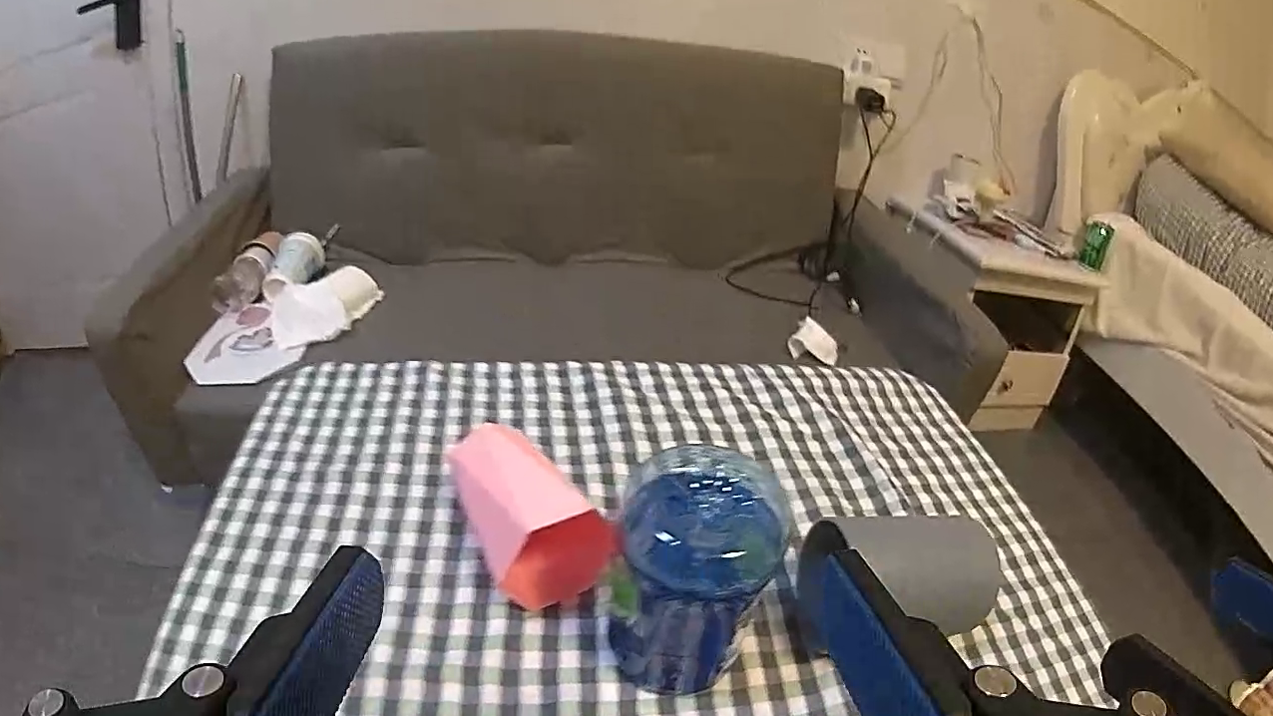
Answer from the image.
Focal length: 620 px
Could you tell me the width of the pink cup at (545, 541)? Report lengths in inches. 2.2 in
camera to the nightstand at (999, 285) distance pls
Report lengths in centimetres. 105.3 cm
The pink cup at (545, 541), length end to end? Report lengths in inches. 4.3 in
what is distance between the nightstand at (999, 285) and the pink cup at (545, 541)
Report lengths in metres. 1.182 m
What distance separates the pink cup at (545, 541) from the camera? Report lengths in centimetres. 28.4 cm
